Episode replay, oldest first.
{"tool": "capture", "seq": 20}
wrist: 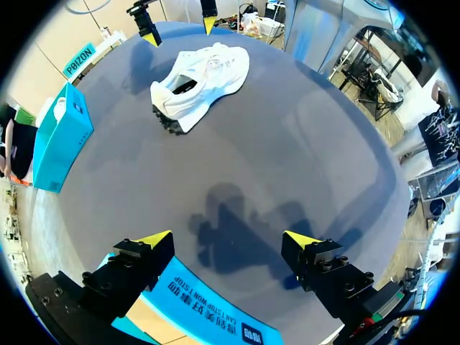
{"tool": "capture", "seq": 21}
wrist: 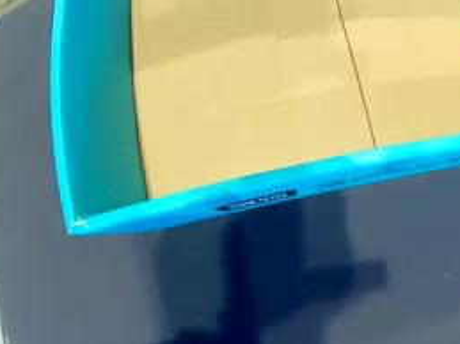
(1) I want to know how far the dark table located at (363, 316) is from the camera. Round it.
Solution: 30 cm
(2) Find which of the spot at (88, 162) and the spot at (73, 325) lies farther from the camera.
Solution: The spot at (73, 325)
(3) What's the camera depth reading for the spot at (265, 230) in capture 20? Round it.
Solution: 26 cm
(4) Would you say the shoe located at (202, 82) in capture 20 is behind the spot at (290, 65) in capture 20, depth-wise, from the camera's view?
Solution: No
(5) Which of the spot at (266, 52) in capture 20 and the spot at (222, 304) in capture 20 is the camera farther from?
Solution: The spot at (266, 52) in capture 20
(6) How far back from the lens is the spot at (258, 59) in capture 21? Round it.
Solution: 35 cm
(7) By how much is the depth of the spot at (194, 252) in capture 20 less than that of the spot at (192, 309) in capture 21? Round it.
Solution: 7 cm
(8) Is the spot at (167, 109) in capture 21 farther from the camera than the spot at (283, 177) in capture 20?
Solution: Yes
